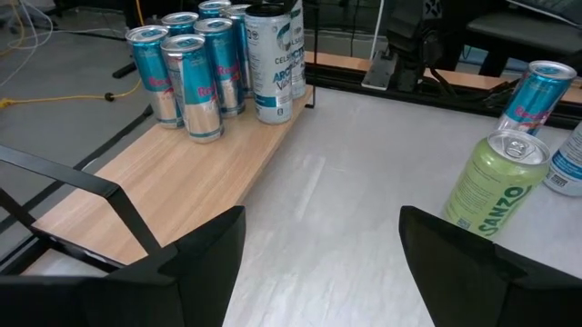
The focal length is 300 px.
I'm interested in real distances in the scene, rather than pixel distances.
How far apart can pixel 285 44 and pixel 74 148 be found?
202.4 cm

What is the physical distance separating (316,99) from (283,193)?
0.253 metres

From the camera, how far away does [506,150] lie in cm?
27.8

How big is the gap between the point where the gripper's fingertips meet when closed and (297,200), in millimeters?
286

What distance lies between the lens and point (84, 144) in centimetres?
188.0

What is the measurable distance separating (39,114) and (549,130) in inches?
112.62

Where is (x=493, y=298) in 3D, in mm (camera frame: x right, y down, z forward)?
(42, 28, 62)

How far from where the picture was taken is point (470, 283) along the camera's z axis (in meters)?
0.068

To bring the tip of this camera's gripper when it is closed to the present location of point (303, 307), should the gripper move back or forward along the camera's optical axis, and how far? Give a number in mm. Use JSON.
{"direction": "forward", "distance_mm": 184}

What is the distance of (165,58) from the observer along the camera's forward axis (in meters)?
0.342

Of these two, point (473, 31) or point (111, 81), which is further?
point (111, 81)

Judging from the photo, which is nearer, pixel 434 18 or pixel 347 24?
pixel 434 18

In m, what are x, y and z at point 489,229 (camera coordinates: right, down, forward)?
(0.216, 0.070, 0.321)

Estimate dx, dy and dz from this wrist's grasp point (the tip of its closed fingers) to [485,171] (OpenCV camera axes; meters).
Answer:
(0.176, -0.014, 0.174)

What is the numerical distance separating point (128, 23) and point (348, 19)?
7.662ft

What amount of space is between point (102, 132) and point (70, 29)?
2.402m

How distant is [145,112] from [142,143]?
6.437 ft

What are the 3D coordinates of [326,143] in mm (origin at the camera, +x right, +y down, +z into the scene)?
(54, -38, 481)

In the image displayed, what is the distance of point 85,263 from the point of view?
32.7cm

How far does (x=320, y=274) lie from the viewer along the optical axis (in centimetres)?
31.8

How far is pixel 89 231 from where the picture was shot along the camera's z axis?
11.93 inches

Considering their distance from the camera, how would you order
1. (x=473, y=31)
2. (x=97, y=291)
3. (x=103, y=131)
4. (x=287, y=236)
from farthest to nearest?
(x=103, y=131) > (x=473, y=31) > (x=287, y=236) > (x=97, y=291)

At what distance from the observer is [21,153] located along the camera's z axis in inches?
8.03

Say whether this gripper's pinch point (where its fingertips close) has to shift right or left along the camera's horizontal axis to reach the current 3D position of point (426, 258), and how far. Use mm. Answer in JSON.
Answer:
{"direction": "right", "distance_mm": 29}

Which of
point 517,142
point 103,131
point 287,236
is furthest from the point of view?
point 103,131

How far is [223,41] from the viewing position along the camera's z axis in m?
0.383

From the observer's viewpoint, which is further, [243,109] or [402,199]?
[243,109]
